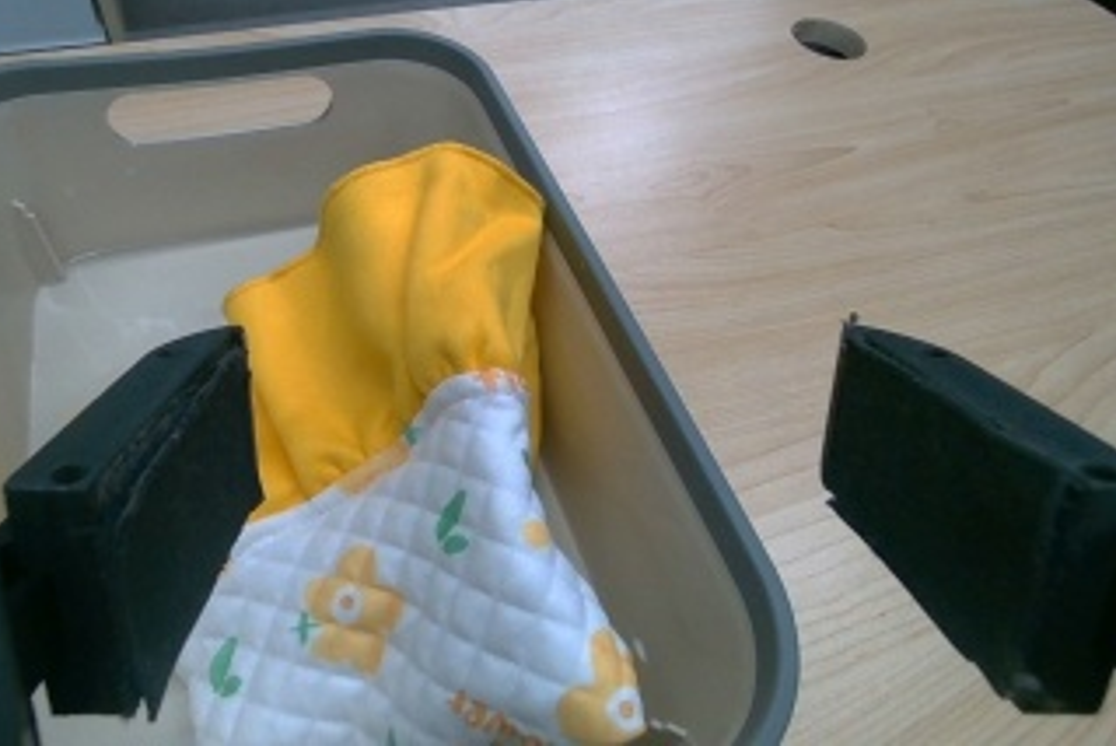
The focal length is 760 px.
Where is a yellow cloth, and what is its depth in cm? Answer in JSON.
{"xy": [393, 313], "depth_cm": 20.7}
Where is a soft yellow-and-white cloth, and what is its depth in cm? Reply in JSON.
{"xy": [404, 628], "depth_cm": 18.5}
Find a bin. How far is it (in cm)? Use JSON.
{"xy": [103, 187], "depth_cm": 29.6}
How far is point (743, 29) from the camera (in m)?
0.494
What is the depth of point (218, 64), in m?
0.275
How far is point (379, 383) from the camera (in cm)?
21.7
